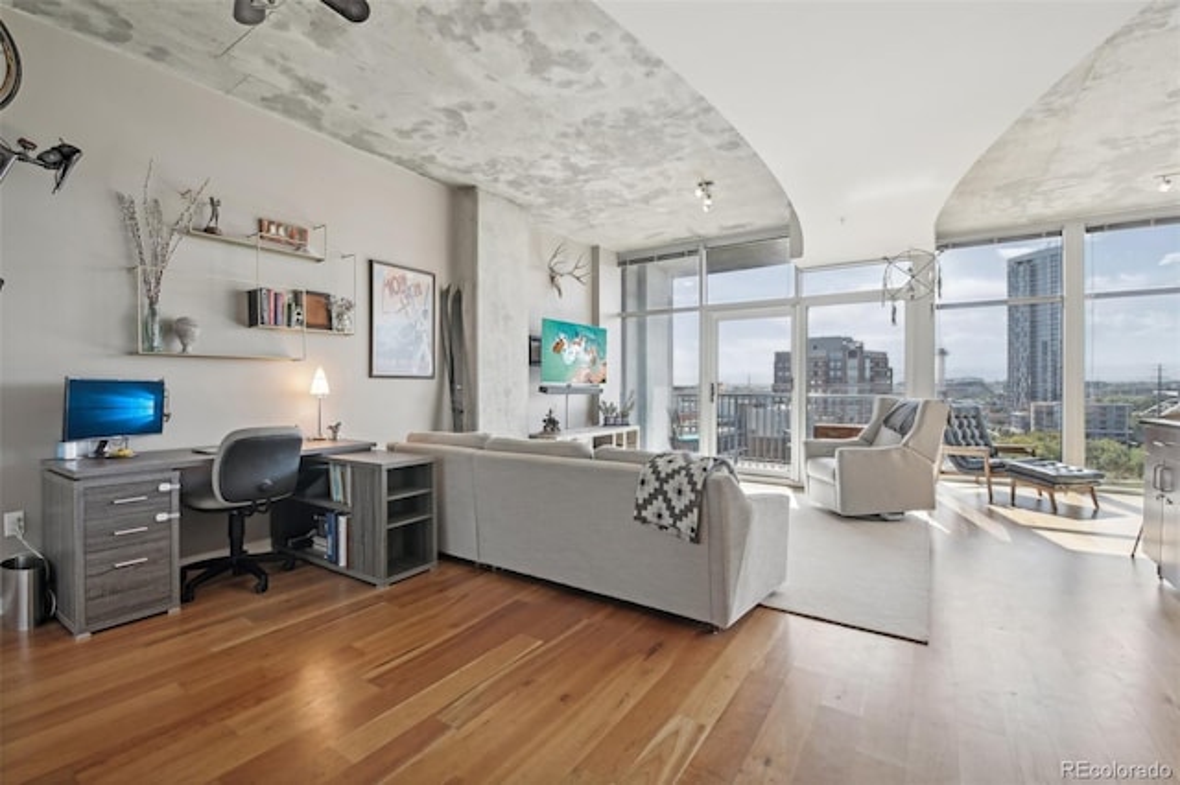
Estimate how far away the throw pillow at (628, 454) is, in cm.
266.2
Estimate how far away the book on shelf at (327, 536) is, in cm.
315.2
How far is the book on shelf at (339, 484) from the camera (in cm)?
317.6
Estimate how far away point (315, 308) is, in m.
3.794
